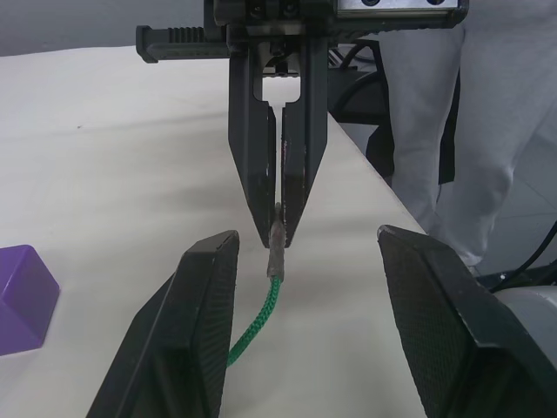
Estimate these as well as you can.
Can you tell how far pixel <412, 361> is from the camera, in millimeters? 76 mm
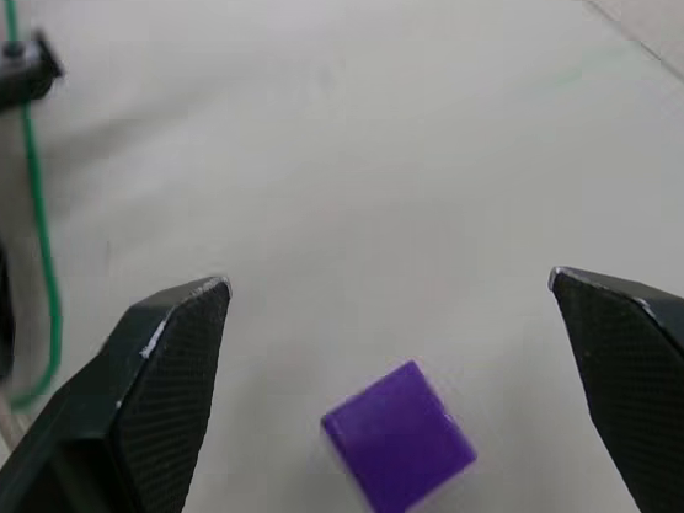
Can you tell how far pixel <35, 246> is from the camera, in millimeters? 154 mm
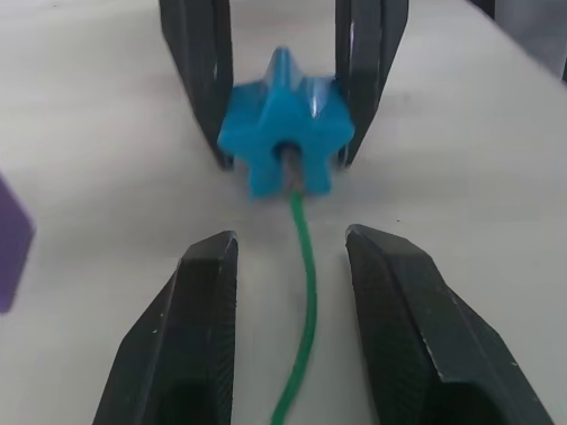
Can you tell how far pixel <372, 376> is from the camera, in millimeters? 84 mm
